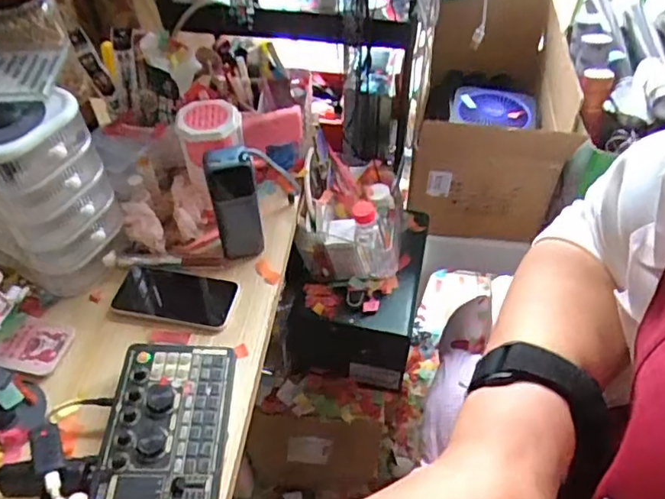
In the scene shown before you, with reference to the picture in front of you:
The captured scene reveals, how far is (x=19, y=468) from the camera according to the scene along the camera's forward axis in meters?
0.56

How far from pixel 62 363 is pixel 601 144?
783 millimetres

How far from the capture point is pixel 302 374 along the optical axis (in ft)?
3.34

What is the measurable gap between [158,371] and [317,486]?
72.5 cm

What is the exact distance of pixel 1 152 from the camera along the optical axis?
0.58 meters

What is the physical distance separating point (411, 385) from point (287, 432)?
1.566 feet

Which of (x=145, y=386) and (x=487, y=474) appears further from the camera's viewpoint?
(x=145, y=386)

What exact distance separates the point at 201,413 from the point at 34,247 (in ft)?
0.92

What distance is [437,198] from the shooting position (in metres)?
1.05

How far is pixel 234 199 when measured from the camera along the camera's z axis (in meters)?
0.70

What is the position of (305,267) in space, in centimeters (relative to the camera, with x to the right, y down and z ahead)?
(-4.4, 3.0, 94.7)

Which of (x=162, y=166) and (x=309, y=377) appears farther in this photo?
(x=309, y=377)

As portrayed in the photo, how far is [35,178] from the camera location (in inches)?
24.24

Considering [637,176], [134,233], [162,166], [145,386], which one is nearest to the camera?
[637,176]

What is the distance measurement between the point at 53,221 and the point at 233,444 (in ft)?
1.04

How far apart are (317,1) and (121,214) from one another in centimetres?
44.6

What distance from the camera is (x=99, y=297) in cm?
75.8

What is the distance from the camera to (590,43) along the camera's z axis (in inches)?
35.63

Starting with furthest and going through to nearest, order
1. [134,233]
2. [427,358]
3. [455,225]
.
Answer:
[427,358] > [455,225] > [134,233]

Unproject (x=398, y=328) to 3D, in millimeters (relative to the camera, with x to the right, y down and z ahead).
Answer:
(99, 117, 866)

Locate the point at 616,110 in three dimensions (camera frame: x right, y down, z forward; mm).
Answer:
(430, -210, 857)

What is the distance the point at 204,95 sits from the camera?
83.0cm

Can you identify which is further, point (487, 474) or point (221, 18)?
point (221, 18)
